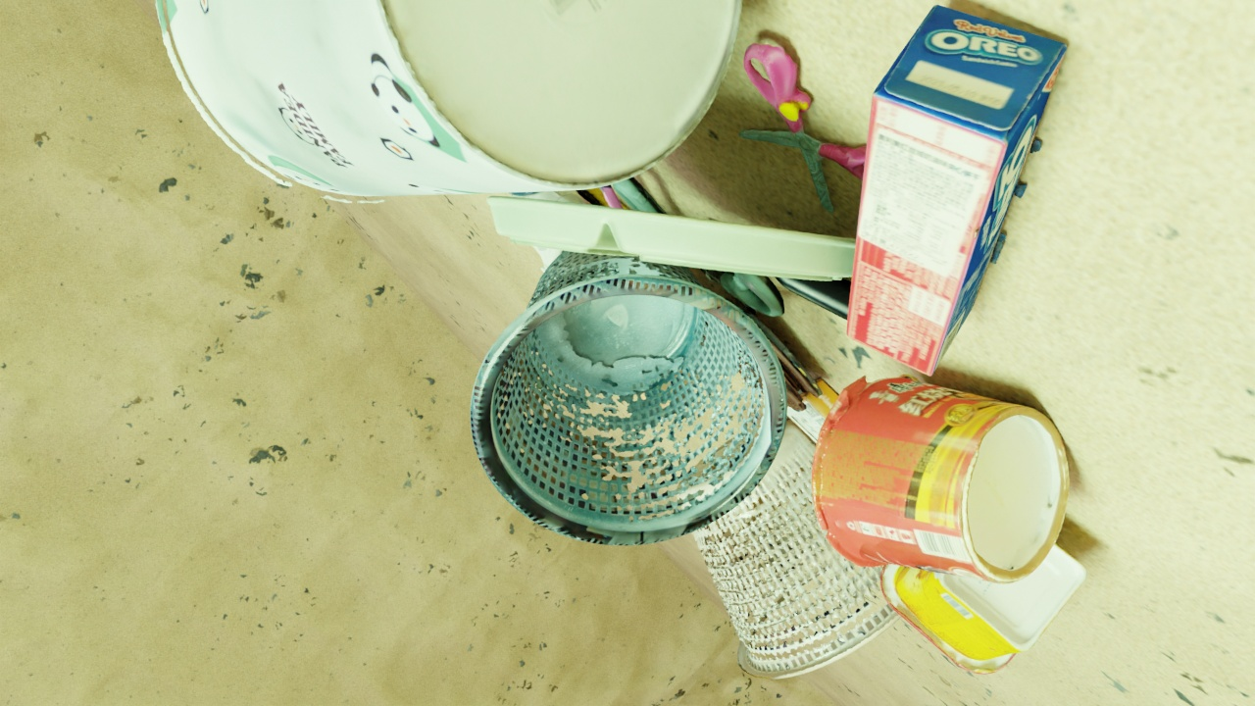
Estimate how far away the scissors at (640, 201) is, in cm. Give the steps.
Edges: (612, 184), (784, 313)
Real size parallel to the image plane ≈ 16.7 cm
Size in pixels = √((784 - 612)² + (313 - 184)²) = 215 px
Focal length ≈ 900 px
Distance from the camera = focal length · real size / size in pixels = 900 · 16.7 / 215 = 69.9 cm
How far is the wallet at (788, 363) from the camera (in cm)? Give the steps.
Edges: (738, 306), (800, 410)
Real size parallel to the image plane ≈ 10.7 cm
Size in pixels = √((800 - 738)² + (410 - 306)²) = 121 px
Distance from the camera = focal length · real size / size in pixels = 900 · 10.7 / 121 = 79.6 cm
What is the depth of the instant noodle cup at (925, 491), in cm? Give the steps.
Edges: (812, 478), (1069, 478)
Real size parallel to the image plane ≈ 16.8 cm
Size in pixels = 1069 - 812 = 257 px
Distance from the camera = focal length · real size / size in pixels = 900 · 16.8 / 257 = 58.8 cm
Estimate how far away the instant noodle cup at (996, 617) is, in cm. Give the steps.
Edges: (884, 595), (1086, 572)
Real size parallel to the image plane ≈ 15.2 cm
Size in pixels = √((1086 - 884)² + (595 - 572)²) = 203 px
Distance from the camera = focal length · real size / size in pixels = 900 · 15.2 / 203 = 67.4 cm
